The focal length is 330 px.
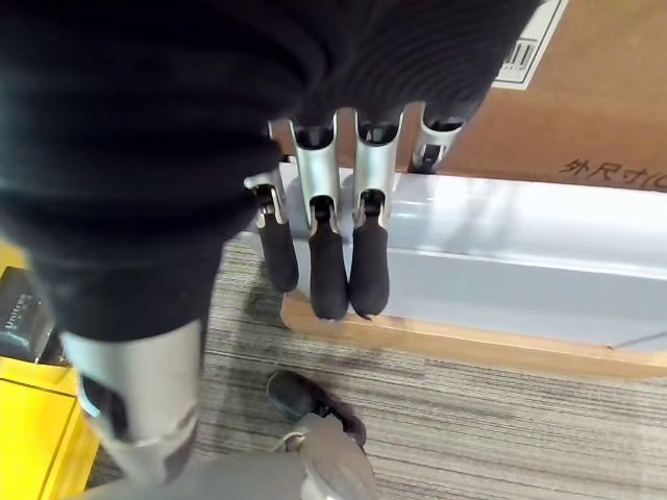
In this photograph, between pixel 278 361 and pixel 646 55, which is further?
pixel 278 361

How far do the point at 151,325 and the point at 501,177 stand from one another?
0.619ft

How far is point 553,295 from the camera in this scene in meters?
0.23

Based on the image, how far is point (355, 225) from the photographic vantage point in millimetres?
123

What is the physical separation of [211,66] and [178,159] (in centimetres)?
1.5

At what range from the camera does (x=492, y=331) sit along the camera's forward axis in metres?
0.40

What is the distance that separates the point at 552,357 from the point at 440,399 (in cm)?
19.7

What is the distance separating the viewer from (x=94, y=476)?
42.9 centimetres

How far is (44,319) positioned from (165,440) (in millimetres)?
473

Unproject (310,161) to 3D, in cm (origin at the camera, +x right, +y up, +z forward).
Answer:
(-0.3, 3.6, 11.1)

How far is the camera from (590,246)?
0.15 metres

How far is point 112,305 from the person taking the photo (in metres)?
0.06

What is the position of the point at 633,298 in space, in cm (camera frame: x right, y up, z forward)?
(20.2, -2.0, 20.9)

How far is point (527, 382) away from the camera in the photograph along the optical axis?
56.0 centimetres

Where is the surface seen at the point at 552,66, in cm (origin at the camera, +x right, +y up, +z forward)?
(9.6, 8.2, 13.3)

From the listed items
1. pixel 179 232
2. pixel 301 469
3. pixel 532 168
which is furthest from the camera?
pixel 301 469

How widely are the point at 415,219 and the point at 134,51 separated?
127 mm

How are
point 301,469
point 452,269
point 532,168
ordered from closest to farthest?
1. point 532,168
2. point 452,269
3. point 301,469

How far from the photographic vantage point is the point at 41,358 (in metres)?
0.42

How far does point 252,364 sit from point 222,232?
1.953 feet

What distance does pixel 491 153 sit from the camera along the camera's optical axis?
0.563 feet

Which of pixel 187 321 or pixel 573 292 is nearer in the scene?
pixel 187 321

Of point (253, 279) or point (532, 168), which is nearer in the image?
point (532, 168)
